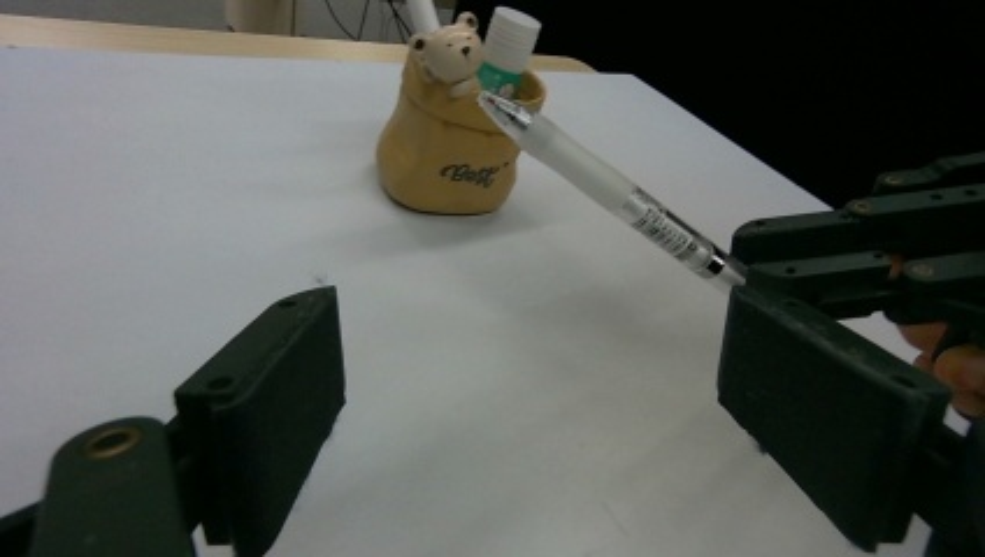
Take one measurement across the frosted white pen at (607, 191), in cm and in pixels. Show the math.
Actual size ≈ 1.2 cm
Opposite edges: (599, 203), (621, 174)
Size in the image = sqrt((621 - 599)^2 + (203 - 174)^2) = 36 px
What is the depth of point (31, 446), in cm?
14.8
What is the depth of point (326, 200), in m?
0.277
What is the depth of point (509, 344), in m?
0.239
